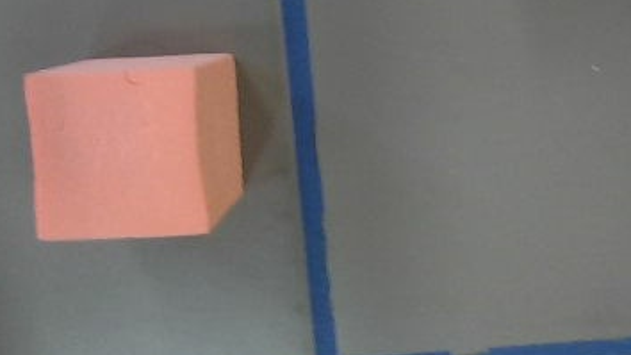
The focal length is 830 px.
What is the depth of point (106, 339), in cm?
36.6
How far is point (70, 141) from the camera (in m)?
0.289
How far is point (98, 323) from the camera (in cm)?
36.4
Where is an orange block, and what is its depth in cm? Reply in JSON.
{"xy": [134, 136], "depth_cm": 28.8}
